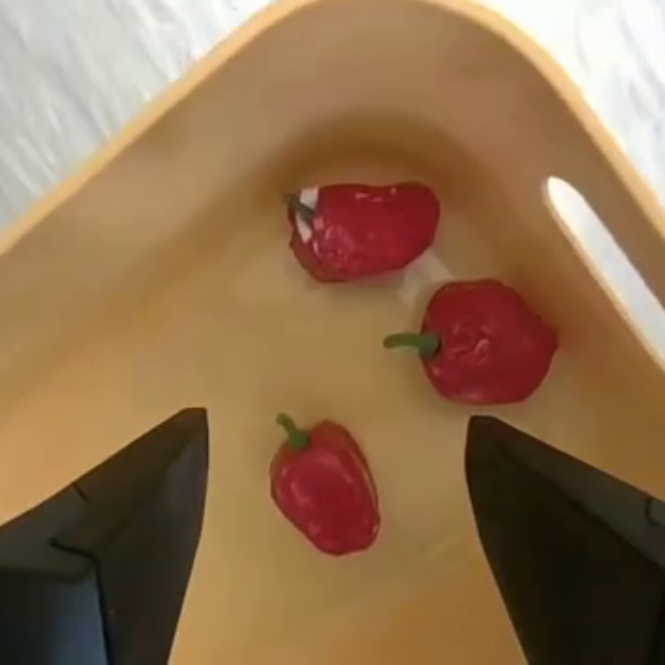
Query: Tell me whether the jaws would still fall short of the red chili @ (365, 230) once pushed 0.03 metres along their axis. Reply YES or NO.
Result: YES
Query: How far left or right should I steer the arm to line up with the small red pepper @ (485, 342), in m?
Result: 0.042 metres to the right
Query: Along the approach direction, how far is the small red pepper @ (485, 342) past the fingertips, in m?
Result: approx. 0.053 metres
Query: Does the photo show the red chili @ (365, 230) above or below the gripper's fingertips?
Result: above
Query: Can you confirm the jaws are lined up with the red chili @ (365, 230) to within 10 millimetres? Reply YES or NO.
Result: NO
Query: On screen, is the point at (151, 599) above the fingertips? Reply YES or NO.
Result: NO
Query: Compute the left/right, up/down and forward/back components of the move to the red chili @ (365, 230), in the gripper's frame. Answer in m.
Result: 0.008 metres to the right, then 0.026 metres up, then 0.051 metres forward
